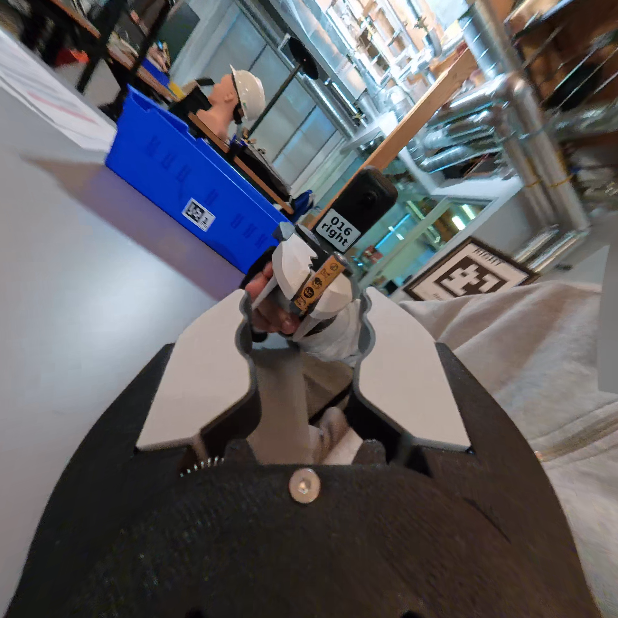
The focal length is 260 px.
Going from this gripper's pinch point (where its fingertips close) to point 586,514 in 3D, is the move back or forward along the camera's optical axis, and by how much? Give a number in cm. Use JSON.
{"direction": "forward", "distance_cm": 2.9}

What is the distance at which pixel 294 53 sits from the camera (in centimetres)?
261.5

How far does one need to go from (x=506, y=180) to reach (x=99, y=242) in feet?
12.984

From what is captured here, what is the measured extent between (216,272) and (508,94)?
2712 millimetres

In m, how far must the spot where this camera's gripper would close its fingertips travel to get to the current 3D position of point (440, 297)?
0.825

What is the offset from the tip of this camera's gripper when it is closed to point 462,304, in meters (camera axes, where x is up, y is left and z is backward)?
(-0.003, -0.238, -0.254)

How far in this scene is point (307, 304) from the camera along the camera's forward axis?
0.484 ft

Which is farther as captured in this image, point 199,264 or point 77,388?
point 199,264

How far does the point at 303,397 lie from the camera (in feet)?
0.949

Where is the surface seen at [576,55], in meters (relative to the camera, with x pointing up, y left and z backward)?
(2.234, -2.362, -2.285)

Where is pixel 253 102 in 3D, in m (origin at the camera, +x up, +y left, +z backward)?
(1.166, 0.314, -1.464)

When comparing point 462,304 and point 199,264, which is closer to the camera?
point 199,264

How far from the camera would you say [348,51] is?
3.671m

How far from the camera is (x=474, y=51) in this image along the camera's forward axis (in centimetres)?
207.5

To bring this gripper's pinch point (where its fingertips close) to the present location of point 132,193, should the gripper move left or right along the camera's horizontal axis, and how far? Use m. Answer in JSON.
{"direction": "left", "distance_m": 0.240}

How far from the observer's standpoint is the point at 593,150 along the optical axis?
2299mm

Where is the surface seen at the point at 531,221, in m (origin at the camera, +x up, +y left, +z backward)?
(0.947, -2.415, -2.809)

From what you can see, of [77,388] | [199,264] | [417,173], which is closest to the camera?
[77,388]

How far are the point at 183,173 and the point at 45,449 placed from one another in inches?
14.16

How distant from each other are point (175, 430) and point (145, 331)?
6.39 inches

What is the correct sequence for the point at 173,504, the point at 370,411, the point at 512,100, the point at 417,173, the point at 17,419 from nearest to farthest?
1. the point at 173,504
2. the point at 370,411
3. the point at 17,419
4. the point at 512,100
5. the point at 417,173

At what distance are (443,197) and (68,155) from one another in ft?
14.986

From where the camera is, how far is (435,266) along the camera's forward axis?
90.5 cm

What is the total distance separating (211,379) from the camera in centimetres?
7.7

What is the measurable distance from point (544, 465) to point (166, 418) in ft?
0.923

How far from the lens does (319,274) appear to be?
0.456ft

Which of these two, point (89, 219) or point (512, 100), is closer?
point (89, 219)
